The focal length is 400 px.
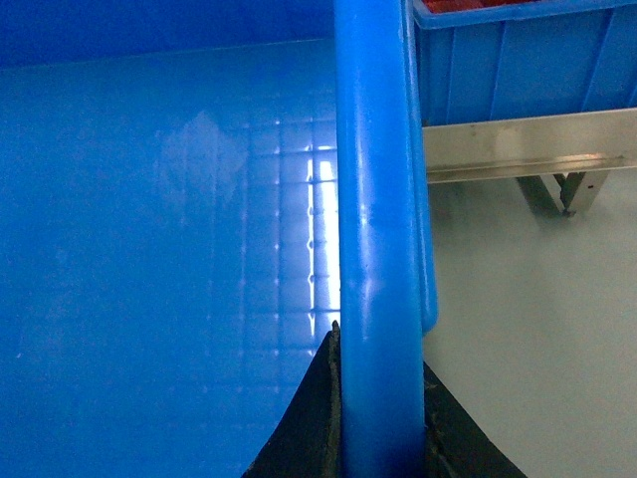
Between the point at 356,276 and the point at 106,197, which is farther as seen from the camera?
the point at 106,197

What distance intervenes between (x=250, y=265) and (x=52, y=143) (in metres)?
0.179

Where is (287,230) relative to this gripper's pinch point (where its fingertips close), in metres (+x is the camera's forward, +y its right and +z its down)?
(0.150, -0.034, -0.033)

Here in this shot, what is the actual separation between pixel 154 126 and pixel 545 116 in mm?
579

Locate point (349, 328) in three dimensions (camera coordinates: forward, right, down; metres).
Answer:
(0.073, 0.004, 0.015)

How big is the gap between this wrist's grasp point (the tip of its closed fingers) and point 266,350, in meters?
0.142

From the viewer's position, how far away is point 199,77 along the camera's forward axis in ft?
0.952

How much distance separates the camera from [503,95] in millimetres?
587

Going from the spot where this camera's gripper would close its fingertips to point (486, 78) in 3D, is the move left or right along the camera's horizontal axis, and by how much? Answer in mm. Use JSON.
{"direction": "right", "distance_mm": 217}

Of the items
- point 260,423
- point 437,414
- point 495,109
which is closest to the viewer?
point 437,414

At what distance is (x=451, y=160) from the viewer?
2.179 feet

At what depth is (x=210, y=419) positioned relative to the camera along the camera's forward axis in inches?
8.87

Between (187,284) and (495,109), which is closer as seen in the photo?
(187,284)

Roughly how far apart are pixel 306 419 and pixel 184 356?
188 millimetres

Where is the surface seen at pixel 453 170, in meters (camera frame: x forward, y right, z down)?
(0.680, 0.216, -0.131)

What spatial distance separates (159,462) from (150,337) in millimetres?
71

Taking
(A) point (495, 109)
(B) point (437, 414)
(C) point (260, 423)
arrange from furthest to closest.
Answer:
(A) point (495, 109) > (C) point (260, 423) > (B) point (437, 414)

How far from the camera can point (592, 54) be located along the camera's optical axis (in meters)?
0.535

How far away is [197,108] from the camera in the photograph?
0.923 ft

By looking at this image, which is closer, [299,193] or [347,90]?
[347,90]

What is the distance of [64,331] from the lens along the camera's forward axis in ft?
0.826

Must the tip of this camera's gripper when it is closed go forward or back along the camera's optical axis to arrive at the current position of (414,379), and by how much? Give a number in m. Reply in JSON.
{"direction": "back", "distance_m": 0.032}

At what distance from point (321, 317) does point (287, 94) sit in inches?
6.13

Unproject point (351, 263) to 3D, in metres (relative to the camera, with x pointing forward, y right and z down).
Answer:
(0.079, 0.005, 0.003)

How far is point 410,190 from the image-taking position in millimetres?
83

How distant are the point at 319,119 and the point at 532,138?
1.653 feet

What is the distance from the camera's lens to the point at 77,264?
0.263 metres
